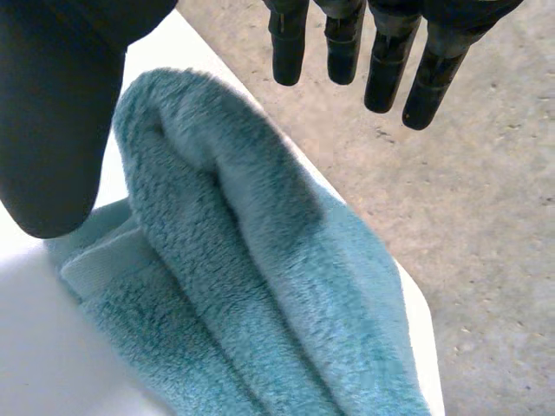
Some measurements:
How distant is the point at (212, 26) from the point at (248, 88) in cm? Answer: 11.2
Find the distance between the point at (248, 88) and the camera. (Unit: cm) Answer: 53.9
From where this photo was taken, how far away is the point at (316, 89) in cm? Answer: 50.6
